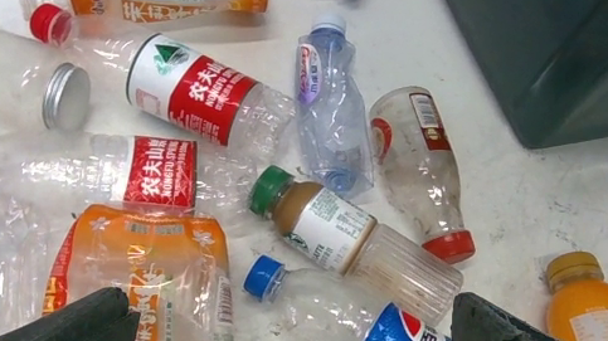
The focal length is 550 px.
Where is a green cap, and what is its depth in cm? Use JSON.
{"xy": [272, 181], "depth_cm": 41.0}
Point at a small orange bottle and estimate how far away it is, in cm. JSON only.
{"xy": [591, 320], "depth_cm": 39.3}
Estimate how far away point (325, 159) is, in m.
0.45
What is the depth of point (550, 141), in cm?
50.5
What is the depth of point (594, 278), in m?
0.42
